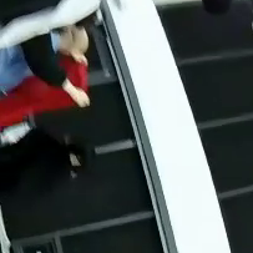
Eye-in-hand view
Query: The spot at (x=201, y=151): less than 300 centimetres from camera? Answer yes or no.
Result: no
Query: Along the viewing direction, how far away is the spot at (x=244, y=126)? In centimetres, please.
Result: 489.1
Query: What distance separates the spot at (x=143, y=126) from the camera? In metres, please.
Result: 4.665
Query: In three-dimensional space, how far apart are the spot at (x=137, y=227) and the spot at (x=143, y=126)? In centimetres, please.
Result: 102.4
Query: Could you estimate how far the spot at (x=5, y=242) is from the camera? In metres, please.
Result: 4.187
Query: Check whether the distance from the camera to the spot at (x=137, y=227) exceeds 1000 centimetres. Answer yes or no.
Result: no
